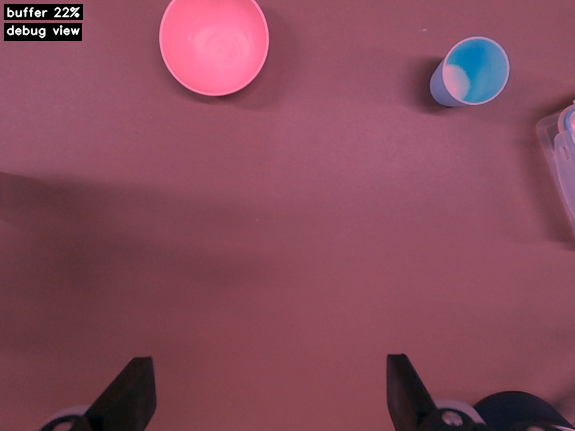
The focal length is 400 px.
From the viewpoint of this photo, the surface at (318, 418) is 23.4 inches away.
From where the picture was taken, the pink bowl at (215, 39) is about 20.7 inches away.
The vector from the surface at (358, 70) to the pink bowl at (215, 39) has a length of 7.7 inches.
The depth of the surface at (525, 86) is 20.6 inches.
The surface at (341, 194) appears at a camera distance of 21.7 inches.
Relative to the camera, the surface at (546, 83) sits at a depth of 20.5 inches.
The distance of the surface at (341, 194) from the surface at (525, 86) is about 11.4 inches.
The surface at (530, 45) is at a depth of 20.3 inches.
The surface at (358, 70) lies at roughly 20.9 inches from the camera.
